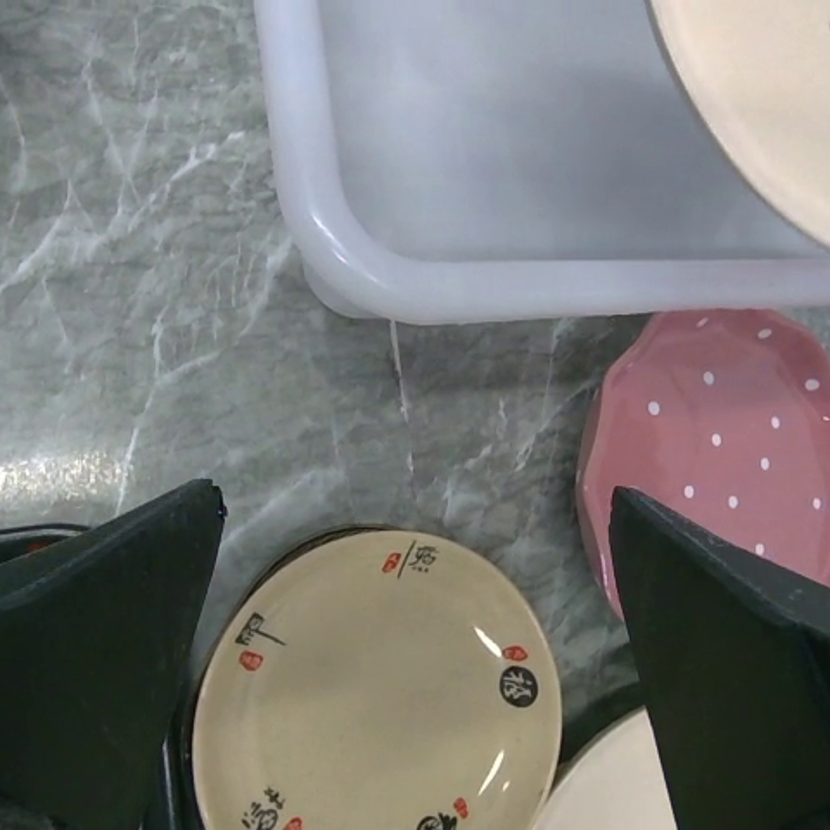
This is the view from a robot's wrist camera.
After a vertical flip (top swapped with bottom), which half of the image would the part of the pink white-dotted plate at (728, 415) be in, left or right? right
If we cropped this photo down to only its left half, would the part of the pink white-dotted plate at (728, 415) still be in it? no
